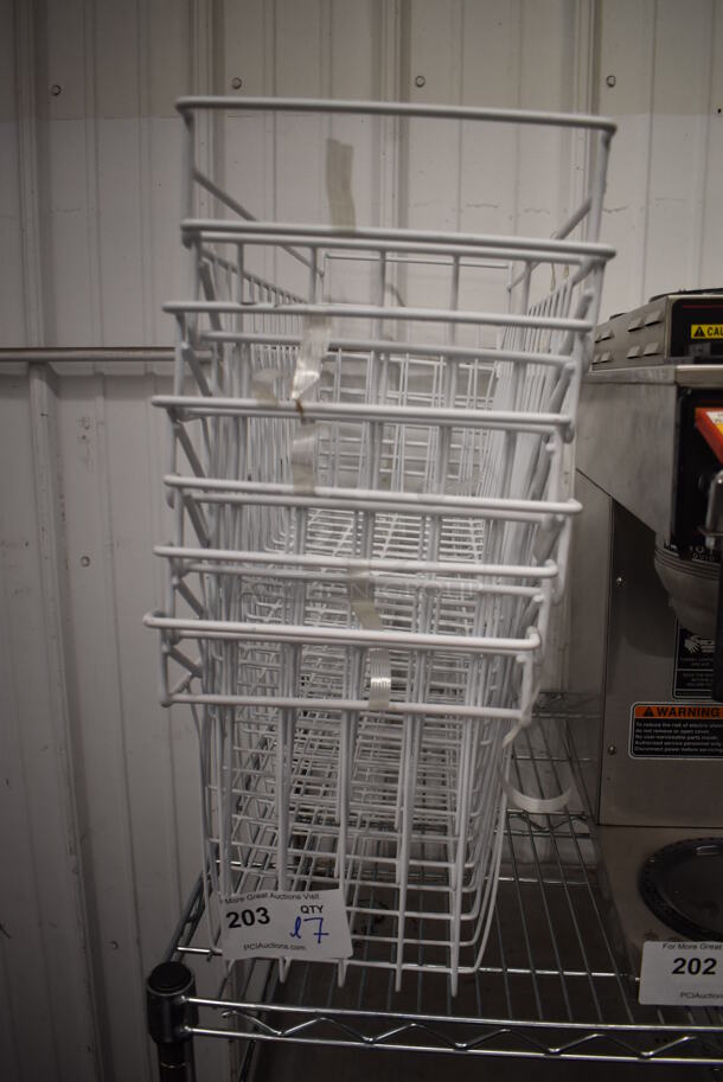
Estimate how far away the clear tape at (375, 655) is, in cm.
54.1
